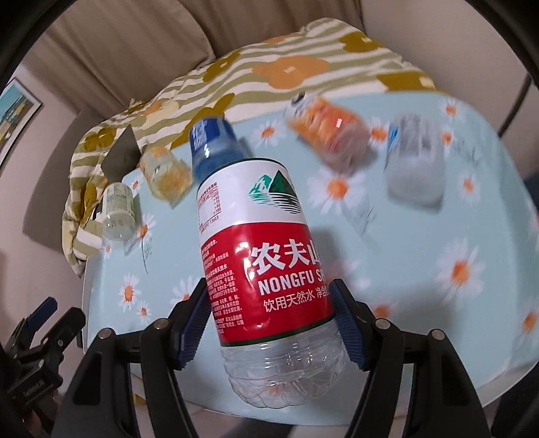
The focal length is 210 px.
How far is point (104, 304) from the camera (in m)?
0.27
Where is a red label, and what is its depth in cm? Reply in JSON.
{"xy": [264, 276], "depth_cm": 8.6}
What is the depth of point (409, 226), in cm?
16.3
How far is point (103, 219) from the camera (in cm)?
24.7
